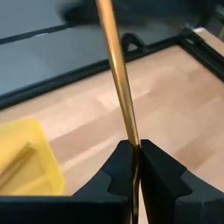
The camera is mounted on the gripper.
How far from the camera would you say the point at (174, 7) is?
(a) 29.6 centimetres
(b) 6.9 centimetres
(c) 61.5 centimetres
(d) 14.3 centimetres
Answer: (d)
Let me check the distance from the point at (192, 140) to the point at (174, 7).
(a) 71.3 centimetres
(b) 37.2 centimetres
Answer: (b)
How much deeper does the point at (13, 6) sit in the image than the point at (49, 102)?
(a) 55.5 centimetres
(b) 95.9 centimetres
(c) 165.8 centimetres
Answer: (c)
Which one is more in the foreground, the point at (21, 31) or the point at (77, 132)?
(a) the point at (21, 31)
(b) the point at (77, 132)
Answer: (b)
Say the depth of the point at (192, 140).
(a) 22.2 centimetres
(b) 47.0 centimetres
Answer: (b)
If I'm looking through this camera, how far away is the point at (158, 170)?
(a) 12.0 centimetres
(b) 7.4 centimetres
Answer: (b)
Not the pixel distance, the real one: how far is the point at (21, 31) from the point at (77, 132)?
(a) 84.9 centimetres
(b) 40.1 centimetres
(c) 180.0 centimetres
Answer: (c)
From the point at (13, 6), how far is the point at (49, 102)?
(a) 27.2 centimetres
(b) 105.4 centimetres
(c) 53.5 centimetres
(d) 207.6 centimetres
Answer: (d)
